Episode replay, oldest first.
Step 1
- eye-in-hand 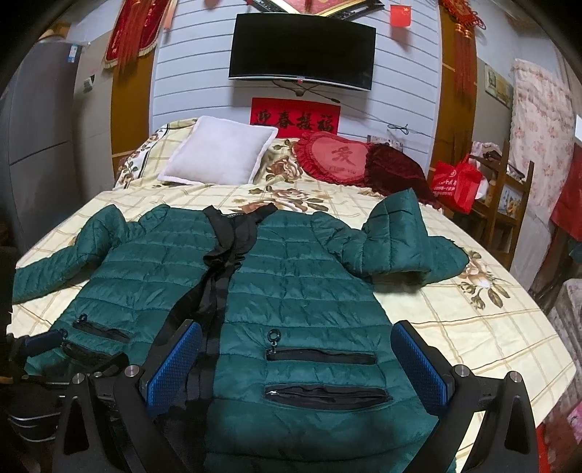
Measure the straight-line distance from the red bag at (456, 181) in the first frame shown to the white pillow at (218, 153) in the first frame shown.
Approximately 123.9 centimetres
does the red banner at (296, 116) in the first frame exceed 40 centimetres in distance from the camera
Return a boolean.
True
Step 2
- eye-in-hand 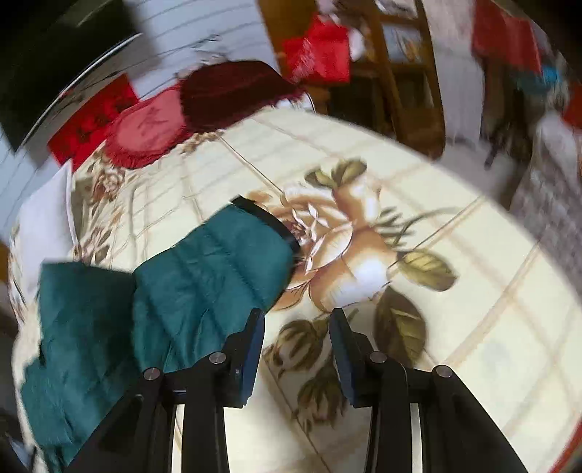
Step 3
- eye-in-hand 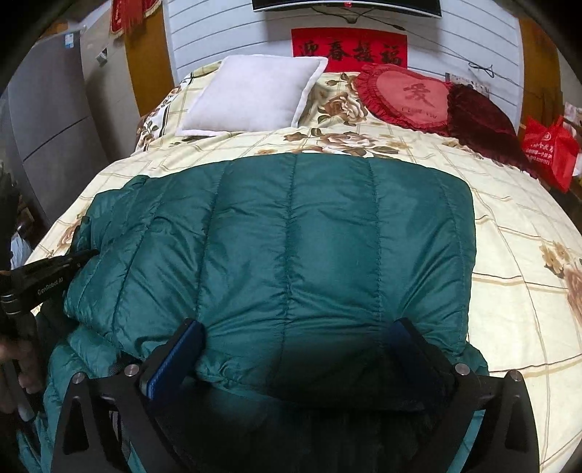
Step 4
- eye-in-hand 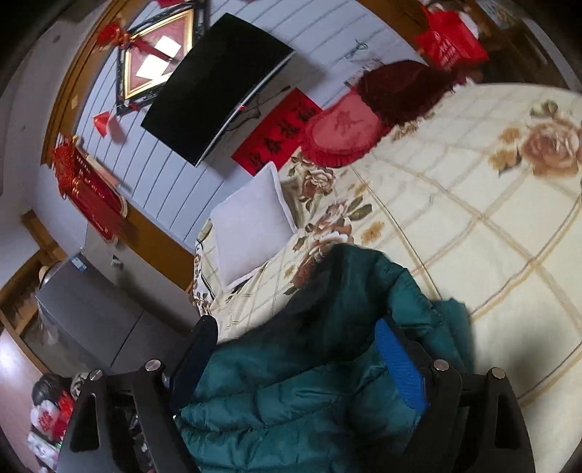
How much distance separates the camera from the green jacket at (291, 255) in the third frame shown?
Approximately 12.3 centimetres
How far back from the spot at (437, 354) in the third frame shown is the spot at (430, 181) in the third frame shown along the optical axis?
Approximately 6.2 centimetres
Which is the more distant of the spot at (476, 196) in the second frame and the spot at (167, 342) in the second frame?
The spot at (476, 196) in the second frame
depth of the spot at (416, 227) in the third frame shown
Approximately 12.0 centimetres
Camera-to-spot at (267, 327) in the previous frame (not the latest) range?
Approximately 11.0 centimetres
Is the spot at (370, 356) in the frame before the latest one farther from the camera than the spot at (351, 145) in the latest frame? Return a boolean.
False
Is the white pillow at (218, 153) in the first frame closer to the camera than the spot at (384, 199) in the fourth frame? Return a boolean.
False
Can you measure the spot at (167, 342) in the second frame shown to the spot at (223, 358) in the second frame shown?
Approximately 13.2 centimetres
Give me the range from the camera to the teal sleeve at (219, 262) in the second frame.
Approximately 20.0 centimetres
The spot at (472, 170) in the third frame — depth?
Approximately 32.1 centimetres
